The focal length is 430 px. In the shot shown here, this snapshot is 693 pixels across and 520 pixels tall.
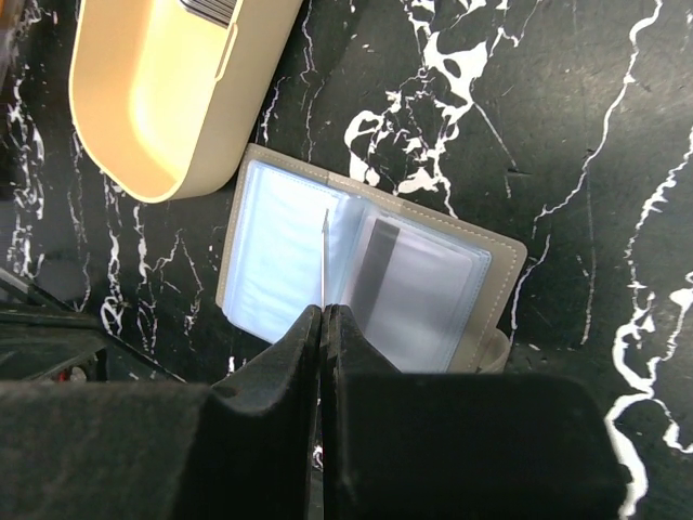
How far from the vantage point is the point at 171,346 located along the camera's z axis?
31.5 cm

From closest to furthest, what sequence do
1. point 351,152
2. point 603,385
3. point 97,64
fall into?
point 603,385 → point 351,152 → point 97,64

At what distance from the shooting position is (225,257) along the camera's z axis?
0.260 metres

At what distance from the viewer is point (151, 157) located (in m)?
0.262

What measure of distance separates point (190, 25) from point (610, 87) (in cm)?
21.1

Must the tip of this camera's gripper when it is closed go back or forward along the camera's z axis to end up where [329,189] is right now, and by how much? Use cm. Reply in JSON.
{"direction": "forward", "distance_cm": 5.8}

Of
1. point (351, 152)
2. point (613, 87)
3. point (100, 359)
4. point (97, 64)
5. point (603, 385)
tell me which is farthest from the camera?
point (100, 359)

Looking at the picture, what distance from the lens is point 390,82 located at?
19.2 cm

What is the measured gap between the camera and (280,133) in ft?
0.744

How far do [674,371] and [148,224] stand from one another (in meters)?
0.306

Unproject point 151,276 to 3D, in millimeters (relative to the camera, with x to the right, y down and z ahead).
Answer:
(-143, 9, 309)

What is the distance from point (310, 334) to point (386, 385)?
77 mm

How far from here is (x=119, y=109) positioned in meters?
0.259

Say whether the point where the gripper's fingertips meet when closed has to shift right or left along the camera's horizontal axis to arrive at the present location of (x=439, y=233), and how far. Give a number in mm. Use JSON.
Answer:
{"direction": "right", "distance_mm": 48}

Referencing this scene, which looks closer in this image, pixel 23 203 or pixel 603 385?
pixel 603 385

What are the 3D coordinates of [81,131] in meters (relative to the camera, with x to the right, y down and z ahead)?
(-0.152, -0.076, 0.241)

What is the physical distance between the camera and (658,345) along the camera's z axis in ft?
0.535

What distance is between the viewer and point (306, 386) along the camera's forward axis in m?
0.076

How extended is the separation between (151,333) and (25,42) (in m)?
0.241

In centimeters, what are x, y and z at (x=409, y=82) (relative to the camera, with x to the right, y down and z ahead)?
(2.8, -8.0, 18.8)

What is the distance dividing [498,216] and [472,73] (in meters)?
0.060

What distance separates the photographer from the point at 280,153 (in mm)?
230

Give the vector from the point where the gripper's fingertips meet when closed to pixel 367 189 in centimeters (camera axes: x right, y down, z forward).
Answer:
(1.8, -5.3, 5.7)

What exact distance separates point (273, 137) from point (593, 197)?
6.17 inches

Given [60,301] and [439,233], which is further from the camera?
[60,301]

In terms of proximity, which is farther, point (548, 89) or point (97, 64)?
point (97, 64)

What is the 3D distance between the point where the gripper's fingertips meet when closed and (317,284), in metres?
0.070
